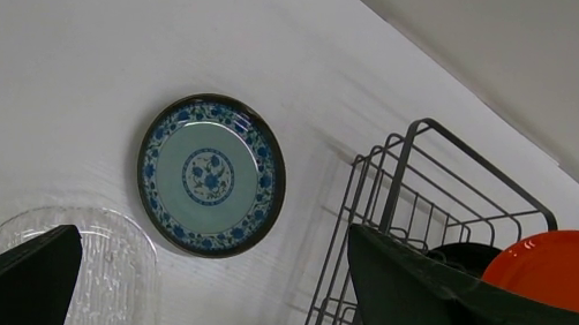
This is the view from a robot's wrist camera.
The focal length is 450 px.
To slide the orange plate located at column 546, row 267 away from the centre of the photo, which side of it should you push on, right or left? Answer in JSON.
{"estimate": "left"}
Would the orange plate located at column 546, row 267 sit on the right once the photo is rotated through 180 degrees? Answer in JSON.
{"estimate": "no"}
